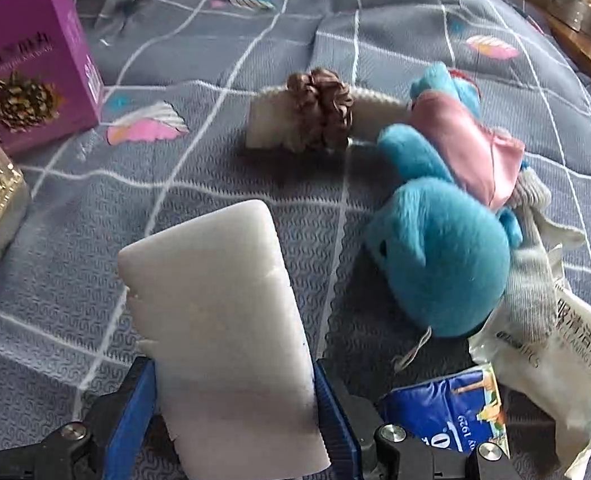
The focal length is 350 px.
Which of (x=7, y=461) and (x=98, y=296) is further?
(x=98, y=296)

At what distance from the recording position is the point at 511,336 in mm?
136

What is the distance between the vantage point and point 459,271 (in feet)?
0.385

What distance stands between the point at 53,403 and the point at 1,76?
0.698 feet

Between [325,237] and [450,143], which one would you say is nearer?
[450,143]

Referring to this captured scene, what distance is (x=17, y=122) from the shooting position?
0.603ft

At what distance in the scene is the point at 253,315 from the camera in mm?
105

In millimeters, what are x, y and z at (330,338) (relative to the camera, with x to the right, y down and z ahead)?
(17, 45, 154)

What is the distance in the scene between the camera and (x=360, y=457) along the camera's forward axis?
0.067 meters

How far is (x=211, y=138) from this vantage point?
0.218 meters

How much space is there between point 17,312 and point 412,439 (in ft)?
0.639

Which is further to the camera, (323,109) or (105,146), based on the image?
(105,146)

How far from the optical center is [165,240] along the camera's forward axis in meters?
0.106

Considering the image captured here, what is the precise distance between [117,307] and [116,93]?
198 millimetres

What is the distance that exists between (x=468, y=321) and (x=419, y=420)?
0.044 metres

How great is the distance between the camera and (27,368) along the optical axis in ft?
0.411

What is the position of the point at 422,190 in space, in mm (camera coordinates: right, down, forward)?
(48, -19, 124)
